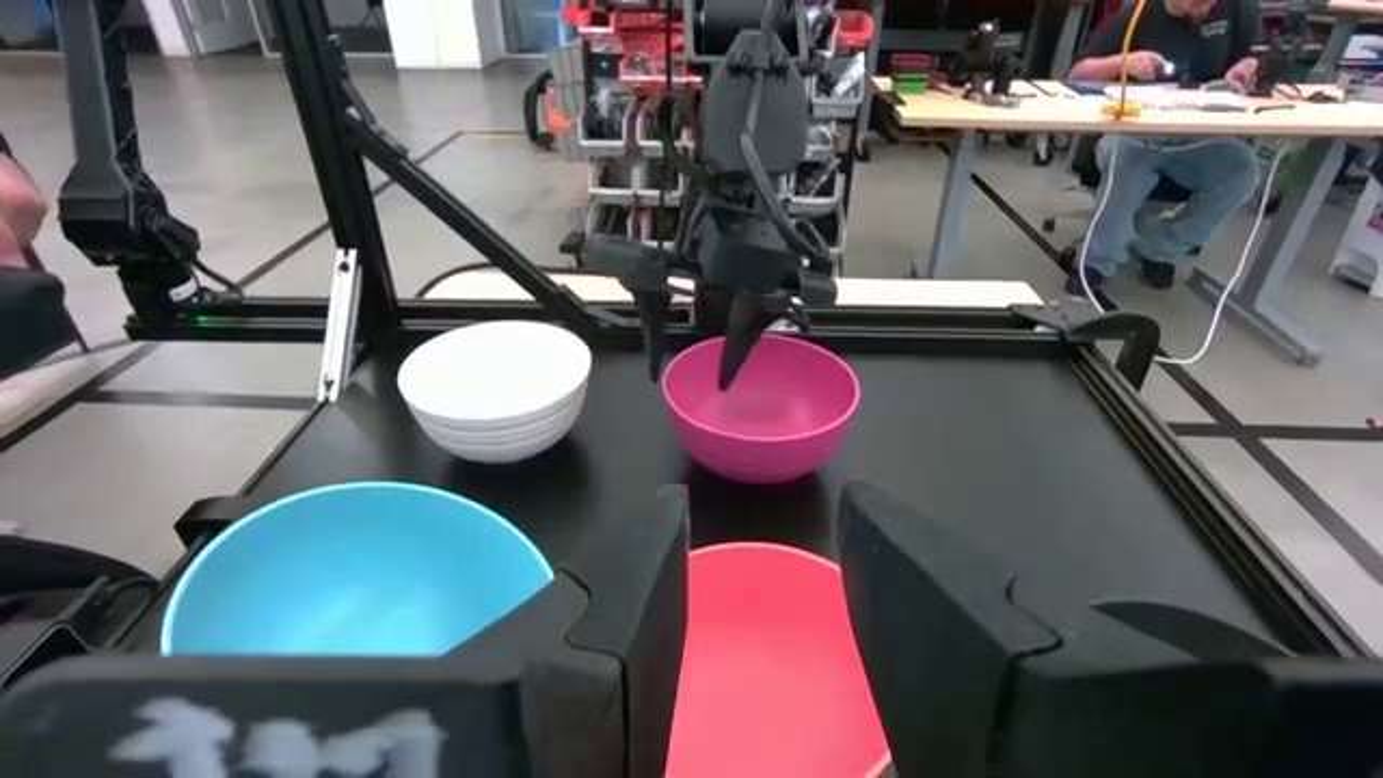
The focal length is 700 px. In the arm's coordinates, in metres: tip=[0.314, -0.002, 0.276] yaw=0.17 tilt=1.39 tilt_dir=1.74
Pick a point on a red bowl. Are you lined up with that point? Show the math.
Red bowl: at (774, 716)
Going straight down, the gripper lands: below the image
Offset right in the image ≈ 0.028 m
Offset up in the image ≈ 0.137 m
Image right, in the arm's axes = (cos(yaw), sin(yaw)) = (cos(0.17), sin(0.17)) = (0.986, 0.169)
Image up, in the arm's axes = (-sin(yaw), cos(yaw)) = (-0.169, 0.986)
Move = offset right × image right + offset up × image up = 0.028 × (0.986, 0.169) + 0.137 × (-0.169, 0.986) = (0.004, 0.140) m
Target = tip + move = (0.314, -0.002) + (0.004, 0.140) = (0.318, 0.138) m
Distance to move = √(0.004² + 0.140²) = 0.140 m
Lined up (within 0.02 m)? 0.140 ≥ 0.02, so no
